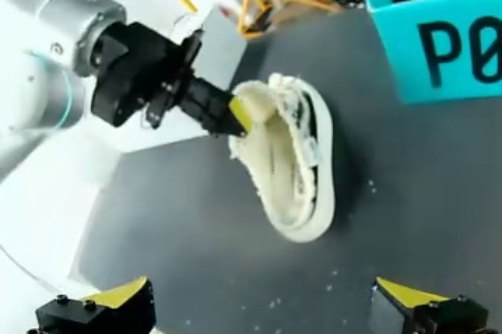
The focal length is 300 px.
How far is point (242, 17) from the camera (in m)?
2.065
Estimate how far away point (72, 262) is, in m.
1.098
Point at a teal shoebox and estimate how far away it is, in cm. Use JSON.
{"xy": [488, 7], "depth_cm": 19.2}
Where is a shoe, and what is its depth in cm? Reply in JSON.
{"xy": [285, 147], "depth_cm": 37.5}
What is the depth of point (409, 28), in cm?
25.9
